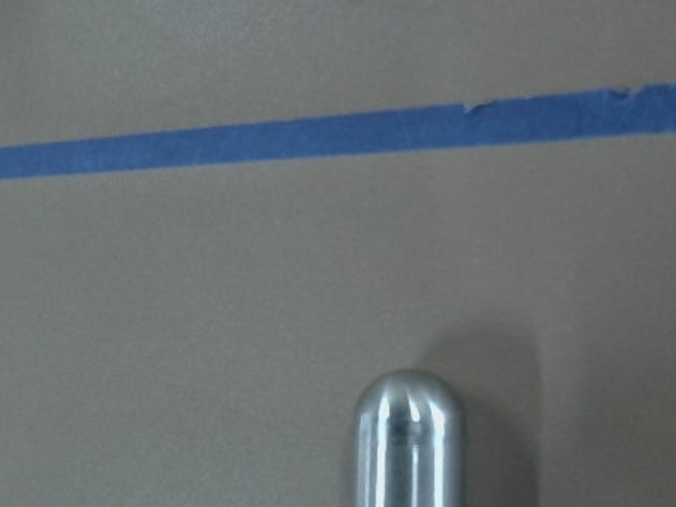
[INFO] the point at (205,275) vs the point at (371,405) closest: the point at (371,405)
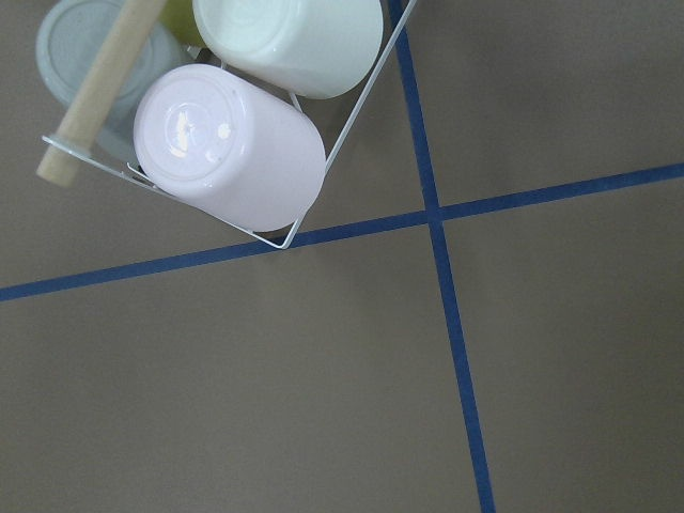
[INFO] the point at (647,261) vs the point at (80,92) closest: the point at (80,92)
